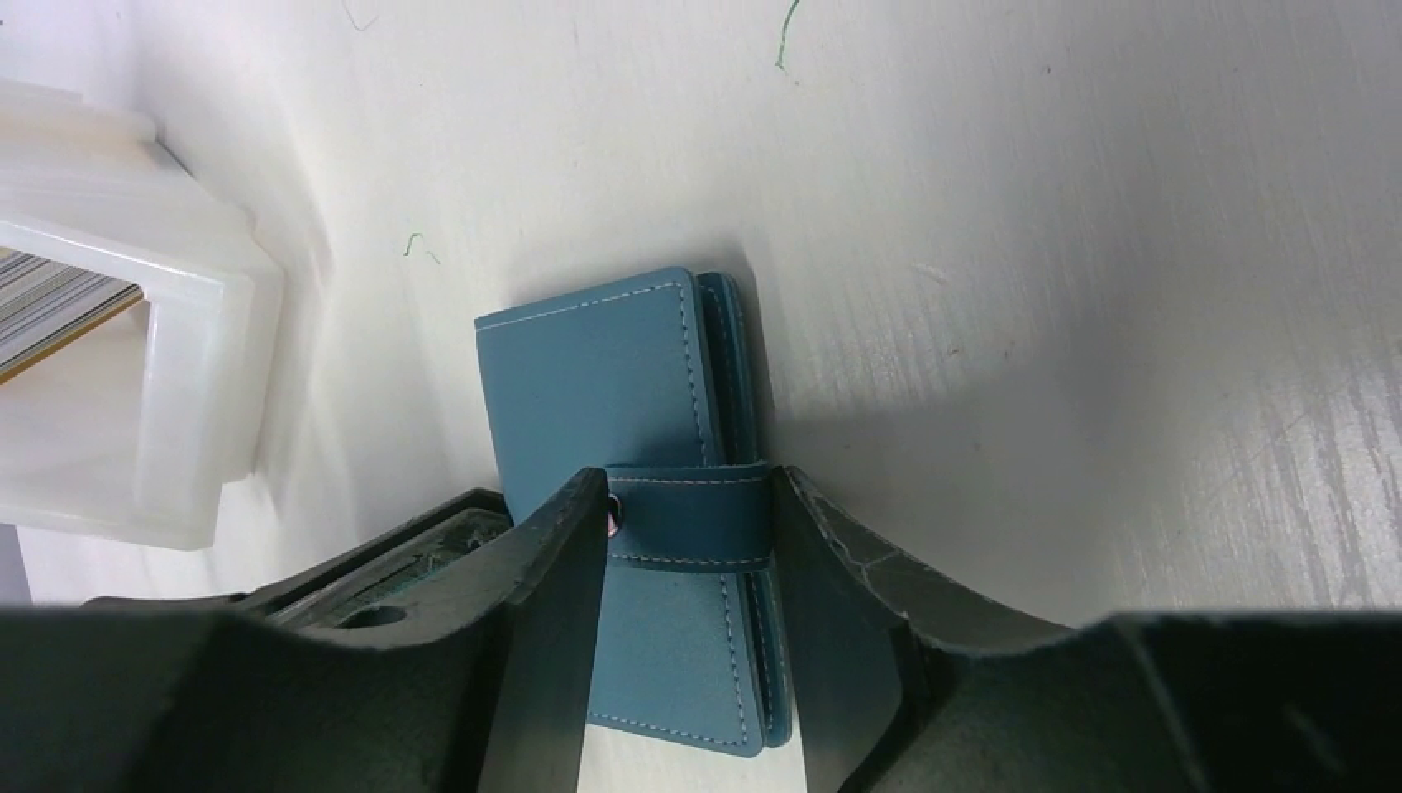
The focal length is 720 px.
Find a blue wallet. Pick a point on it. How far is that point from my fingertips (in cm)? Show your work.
Where the fingertips would meet: at (689, 479), depth: about 15.0 cm
Blue wallet: at (615, 362), depth: about 15.6 cm
Forward = object depth - fingertip depth = 15.6 - 15.0 = 0.6 cm
Right of the fingertips: about -1.6 cm
Down from the fingertips: about -2.5 cm
Straight-line distance = sqrt(forward^2 + right^2 + down^2) = sqrt(0.6^2 + (-1.6)^2 + (-2.5)^2) = 3.0 cm
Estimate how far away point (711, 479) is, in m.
0.138
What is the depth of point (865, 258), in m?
0.136
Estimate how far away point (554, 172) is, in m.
0.180
